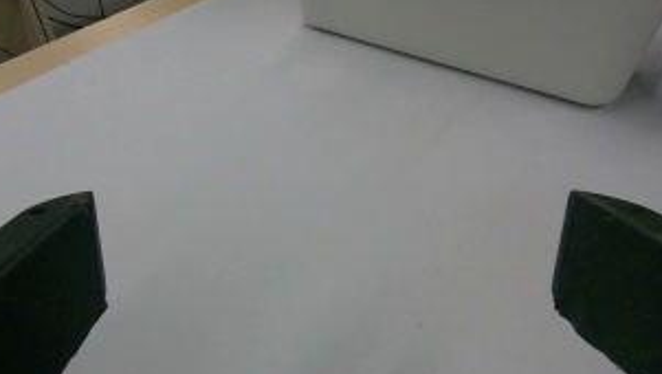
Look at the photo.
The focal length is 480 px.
Question: The bin at (x=484, y=14) — depth, in inches?
Answer: 13.6 inches

Question: depth from camera for pixel (x=524, y=238)
Measure in inches.
Answer: 10.4 inches

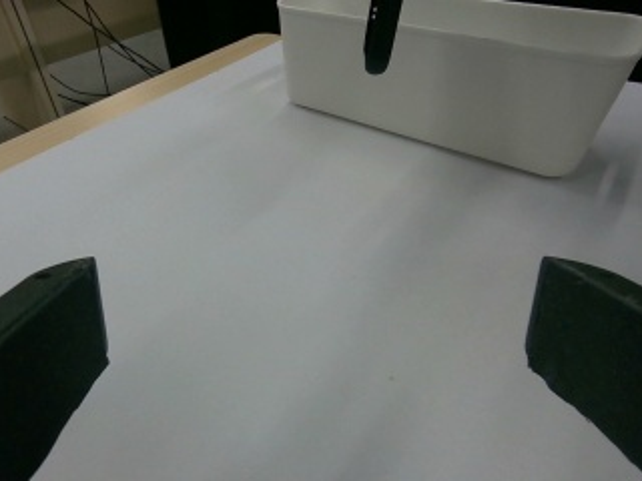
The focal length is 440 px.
Question: Pixel (x=13, y=199) — depth, in inches?
Answer: 12.5 inches

Question: depth from camera for the white bin at (x=460, y=91)
Measure in inches.
Answer: 13.6 inches

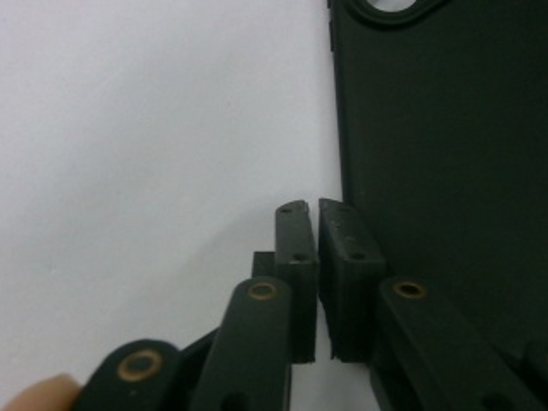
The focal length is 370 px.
Question: The case at (x=485, y=172) — depth, in inches?
Answer: 3.8 inches

Question: depth from camera for pixel (x=338, y=62)
Measure in inches.
Answer: 5.0 inches

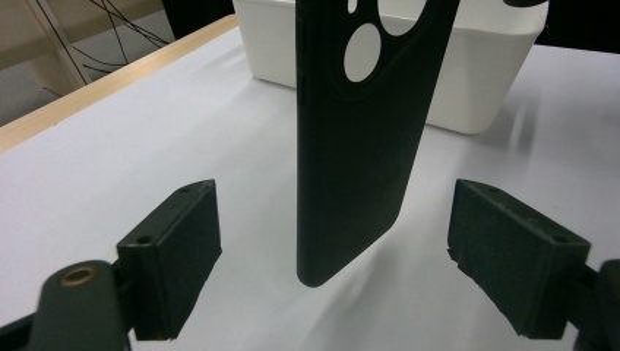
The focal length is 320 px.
Question: The case at (x=358, y=146) — depth, in inches?
Answer: 5.0 inches

Question: depth from camera for the bin at (x=474, y=72)
Measure in inches.
Answer: 9.8 inches

